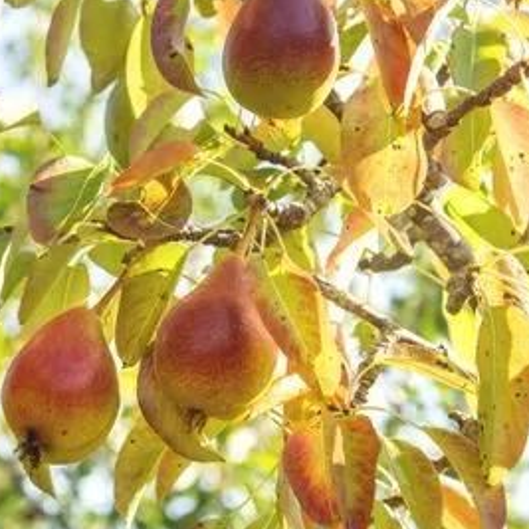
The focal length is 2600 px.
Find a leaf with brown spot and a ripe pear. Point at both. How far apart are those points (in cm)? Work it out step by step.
Leaf with brown spot: at (506, 387), depth ≈ 140.2 cm
Ripe pear: at (216, 345), depth ≈ 131.2 cm
Gap in the image plane ≈ 16.0 cm
Depth gap = 140.2 − 131.2 = 9.0 cm
Straight-line distance = √(gap in the image plane² + depth gap²) = √(16.0² + 9.0²) = 18.4 cm
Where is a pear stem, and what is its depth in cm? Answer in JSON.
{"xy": [250, 224], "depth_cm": 142.4}
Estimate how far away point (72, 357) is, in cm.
137.7
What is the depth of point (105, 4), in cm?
160.2
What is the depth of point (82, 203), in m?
1.42
